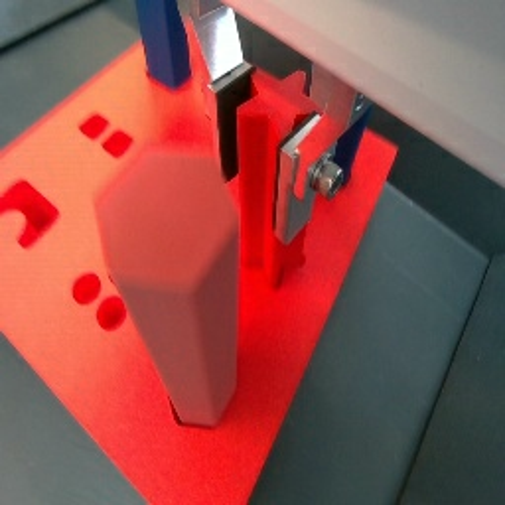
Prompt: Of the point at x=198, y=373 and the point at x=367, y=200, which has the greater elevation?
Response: the point at x=198, y=373

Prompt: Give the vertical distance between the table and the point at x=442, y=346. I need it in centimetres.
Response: about 0.0 cm

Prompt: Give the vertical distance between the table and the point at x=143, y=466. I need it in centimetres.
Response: about 5.0 cm

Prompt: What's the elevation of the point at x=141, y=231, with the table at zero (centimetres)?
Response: about 15.0 cm

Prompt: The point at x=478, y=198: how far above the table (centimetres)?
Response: about 3.0 cm

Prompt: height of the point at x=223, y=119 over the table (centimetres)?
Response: about 11.1 cm

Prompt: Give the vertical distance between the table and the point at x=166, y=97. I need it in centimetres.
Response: about 5.1 cm

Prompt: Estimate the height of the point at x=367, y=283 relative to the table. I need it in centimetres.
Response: about 0.0 cm

